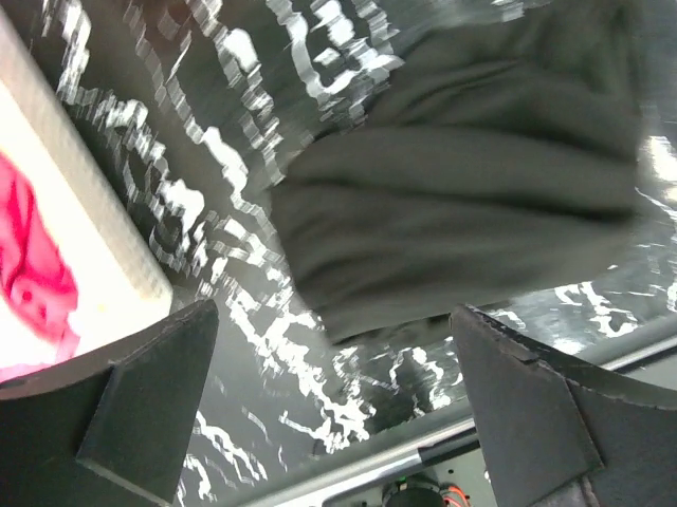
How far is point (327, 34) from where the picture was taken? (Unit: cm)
roughly 29.8 centimetres

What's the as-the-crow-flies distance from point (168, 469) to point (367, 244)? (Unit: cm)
roughly 26.3 centimetres

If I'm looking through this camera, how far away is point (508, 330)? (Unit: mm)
roughly 113 millimetres

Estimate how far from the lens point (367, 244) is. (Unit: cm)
roughly 35.1 centimetres

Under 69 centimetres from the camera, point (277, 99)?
yes

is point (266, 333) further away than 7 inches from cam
yes

